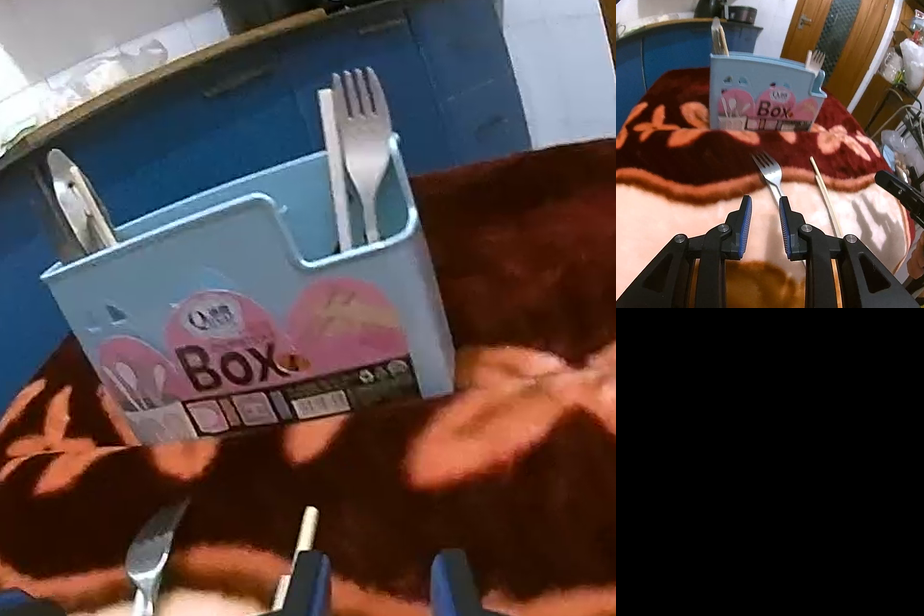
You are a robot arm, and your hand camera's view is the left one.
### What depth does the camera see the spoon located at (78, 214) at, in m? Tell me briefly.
Approximately 0.326m.

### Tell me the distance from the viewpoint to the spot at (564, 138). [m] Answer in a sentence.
The camera is 1.486m from the spot at (564, 138).

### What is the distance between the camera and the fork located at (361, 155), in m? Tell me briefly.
About 0.276m from the camera.

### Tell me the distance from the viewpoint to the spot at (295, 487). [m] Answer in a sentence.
It's 0.240m away.

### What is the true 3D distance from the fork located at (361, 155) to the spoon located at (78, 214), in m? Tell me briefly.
Roughly 0.167m in a straight line.

